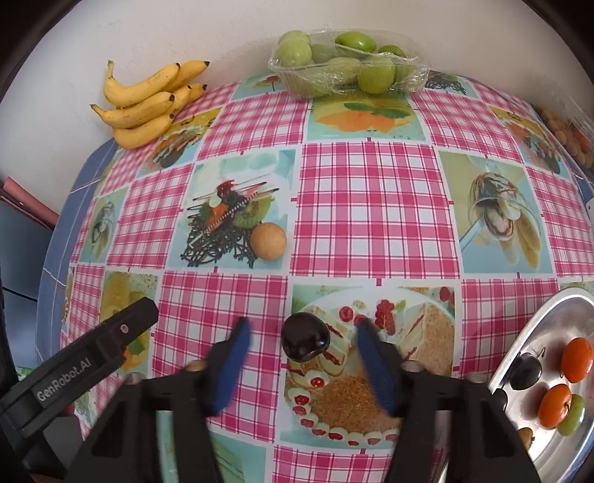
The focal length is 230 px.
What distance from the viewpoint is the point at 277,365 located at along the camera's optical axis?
0.471ft

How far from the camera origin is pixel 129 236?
21.8cm

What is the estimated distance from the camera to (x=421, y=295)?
0.449 feet

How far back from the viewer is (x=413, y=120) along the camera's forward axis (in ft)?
0.595

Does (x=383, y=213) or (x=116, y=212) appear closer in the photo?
(x=383, y=213)

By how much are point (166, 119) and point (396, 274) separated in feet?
1.228

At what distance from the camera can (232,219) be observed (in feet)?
0.615

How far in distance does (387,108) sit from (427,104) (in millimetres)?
57

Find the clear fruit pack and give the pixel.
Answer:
[349, 64]

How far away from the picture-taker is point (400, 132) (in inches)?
7.06

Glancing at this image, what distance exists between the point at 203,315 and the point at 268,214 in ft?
0.317

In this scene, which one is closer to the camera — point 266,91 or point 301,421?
point 301,421

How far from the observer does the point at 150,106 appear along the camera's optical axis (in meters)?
0.224

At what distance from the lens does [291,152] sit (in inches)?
7.70

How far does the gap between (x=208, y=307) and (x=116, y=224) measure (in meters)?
0.209

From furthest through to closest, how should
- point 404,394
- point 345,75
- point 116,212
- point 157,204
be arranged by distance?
1. point 116,212
2. point 157,204
3. point 345,75
4. point 404,394

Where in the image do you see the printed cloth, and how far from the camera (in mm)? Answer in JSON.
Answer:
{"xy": [375, 200], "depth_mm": 164}

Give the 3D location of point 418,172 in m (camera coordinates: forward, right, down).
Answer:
(0.164, 0.099, -0.076)

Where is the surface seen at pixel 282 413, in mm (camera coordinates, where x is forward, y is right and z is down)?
(131, -13, 104)
